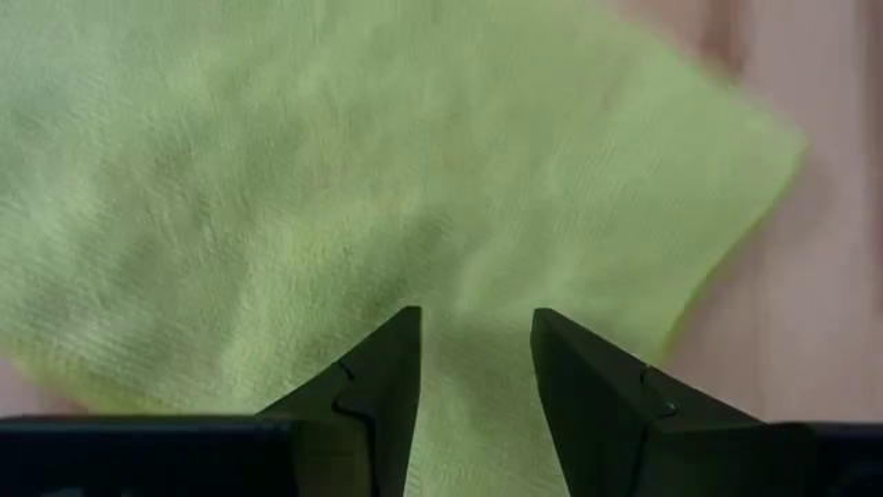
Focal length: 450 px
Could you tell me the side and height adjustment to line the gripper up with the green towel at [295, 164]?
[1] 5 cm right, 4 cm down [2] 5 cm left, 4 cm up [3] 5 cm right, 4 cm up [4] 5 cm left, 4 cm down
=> 2
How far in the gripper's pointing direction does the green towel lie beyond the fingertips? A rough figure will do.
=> 3 cm.
